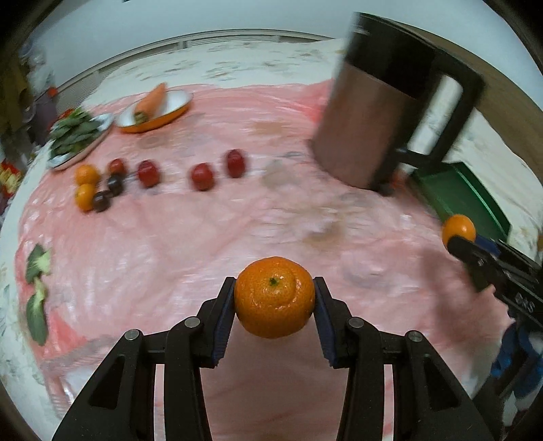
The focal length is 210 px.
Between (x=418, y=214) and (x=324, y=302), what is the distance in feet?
0.807

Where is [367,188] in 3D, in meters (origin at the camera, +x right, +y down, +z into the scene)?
(0.137, -0.058, 0.277)

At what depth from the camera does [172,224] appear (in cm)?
19.9

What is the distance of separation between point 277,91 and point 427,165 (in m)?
0.359

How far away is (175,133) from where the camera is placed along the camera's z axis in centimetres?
29.2

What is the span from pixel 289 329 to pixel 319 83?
459mm

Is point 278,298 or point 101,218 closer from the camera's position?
point 278,298

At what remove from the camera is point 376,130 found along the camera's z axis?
8.15 inches

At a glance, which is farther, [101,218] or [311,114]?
[311,114]

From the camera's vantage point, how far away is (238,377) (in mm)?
125

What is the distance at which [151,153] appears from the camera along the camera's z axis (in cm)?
26.3

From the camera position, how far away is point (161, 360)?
0.061 m

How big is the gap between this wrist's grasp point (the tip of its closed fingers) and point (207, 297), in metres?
0.066

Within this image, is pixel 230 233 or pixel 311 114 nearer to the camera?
pixel 230 233

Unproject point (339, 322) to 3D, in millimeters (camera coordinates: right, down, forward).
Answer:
(28, 38, 76)

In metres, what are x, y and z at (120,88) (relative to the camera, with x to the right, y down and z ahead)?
(-0.542, -0.500, 0.461)

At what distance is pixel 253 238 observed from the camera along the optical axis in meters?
0.197

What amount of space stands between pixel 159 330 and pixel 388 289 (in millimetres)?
211

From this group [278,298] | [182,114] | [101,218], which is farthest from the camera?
[182,114]

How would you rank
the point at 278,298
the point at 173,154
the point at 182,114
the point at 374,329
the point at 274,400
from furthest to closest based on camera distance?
the point at 182,114 → the point at 173,154 → the point at 274,400 → the point at 278,298 → the point at 374,329

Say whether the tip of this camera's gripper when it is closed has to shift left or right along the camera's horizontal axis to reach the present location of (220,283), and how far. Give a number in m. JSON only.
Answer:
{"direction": "left", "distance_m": 0.044}

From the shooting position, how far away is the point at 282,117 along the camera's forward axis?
0.335m

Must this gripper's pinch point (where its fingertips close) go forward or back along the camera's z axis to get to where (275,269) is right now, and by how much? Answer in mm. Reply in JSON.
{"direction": "back", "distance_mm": 32}

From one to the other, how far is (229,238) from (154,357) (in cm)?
14.1

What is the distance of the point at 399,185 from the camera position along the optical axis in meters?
0.281

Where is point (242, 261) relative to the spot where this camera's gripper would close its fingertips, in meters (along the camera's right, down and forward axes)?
(-0.027, -0.005, 0.053)

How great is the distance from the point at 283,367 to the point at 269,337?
0.061 meters
